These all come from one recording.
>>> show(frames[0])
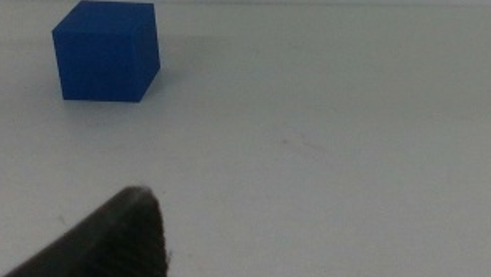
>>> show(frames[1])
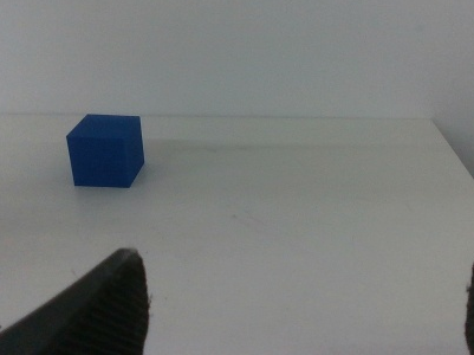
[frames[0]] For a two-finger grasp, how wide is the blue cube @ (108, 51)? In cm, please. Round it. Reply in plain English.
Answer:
The width of the blue cube @ (108, 51) is 7 centimeters.
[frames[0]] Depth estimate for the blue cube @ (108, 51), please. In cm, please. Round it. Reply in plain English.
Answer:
From where the picture was taken, the blue cube @ (108, 51) is about 48 centimeters away.
